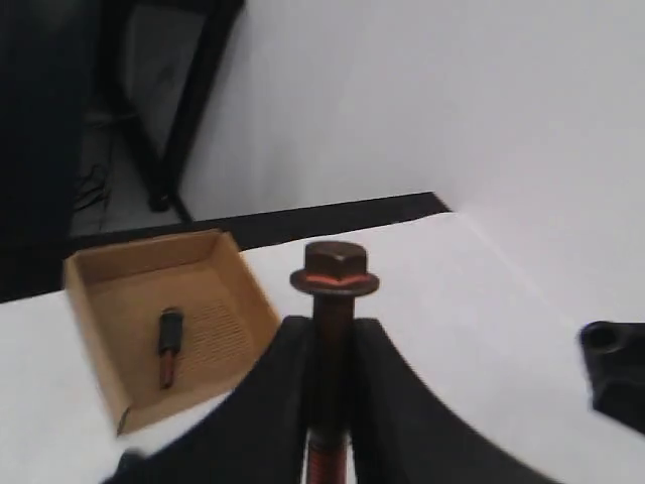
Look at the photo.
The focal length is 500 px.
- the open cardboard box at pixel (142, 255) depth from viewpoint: 484 millimetres
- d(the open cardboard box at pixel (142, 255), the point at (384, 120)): 613 millimetres
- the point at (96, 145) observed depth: 1725 millimetres
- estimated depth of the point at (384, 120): 970 millimetres
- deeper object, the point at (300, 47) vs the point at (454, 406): The point at (300, 47)
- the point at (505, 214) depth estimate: 807 millimetres
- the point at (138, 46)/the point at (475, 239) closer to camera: The point at (475, 239)
